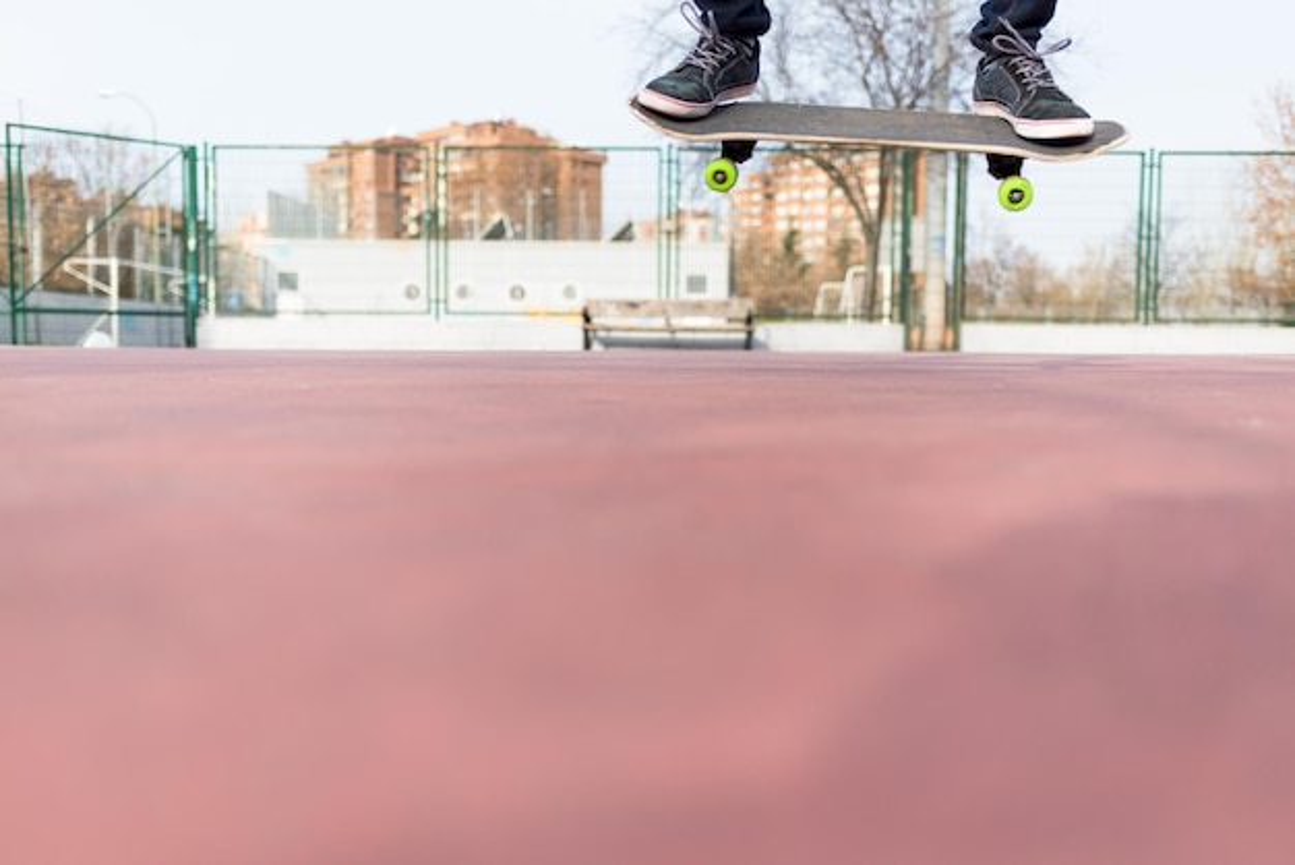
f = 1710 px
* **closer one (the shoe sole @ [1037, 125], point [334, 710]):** point [334, 710]
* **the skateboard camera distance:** 2.82m
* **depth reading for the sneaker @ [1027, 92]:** 2.70m
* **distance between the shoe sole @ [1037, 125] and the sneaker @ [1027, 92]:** 0.05m
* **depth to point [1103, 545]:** 1.57m
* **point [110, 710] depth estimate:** 1.55m
